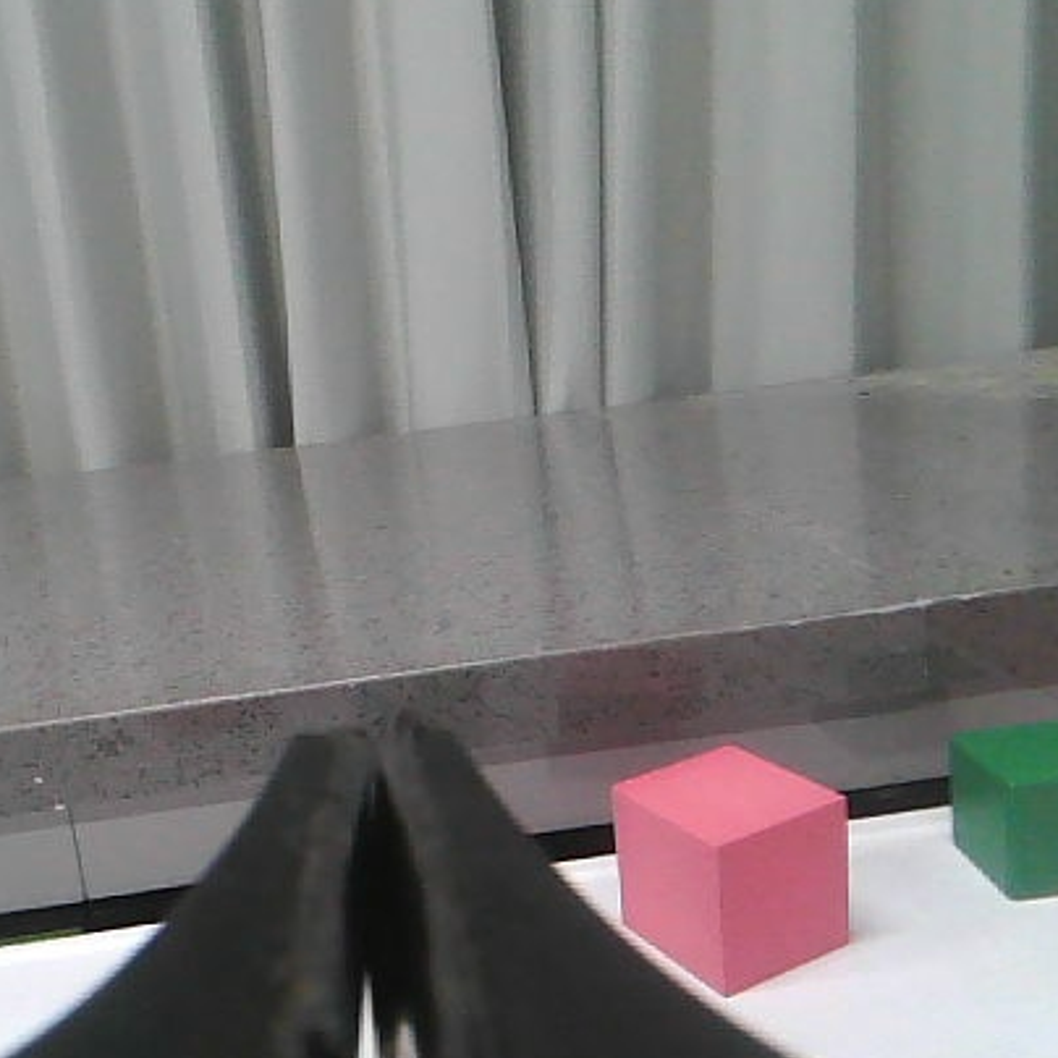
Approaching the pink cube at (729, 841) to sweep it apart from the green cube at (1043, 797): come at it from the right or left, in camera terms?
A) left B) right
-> B
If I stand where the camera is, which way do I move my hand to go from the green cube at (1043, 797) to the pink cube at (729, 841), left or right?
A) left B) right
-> A
